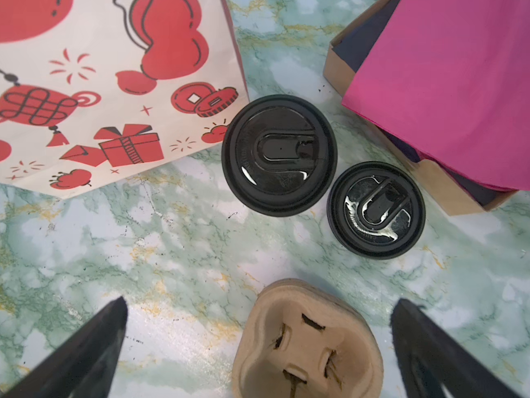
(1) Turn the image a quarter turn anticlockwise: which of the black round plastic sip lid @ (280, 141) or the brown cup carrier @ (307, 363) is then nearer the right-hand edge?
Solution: the brown cup carrier
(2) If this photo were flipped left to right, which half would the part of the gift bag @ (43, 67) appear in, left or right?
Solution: right
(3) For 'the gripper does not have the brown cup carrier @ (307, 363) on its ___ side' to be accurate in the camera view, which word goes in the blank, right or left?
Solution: left
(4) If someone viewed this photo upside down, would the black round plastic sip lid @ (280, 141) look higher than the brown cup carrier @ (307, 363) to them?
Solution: no
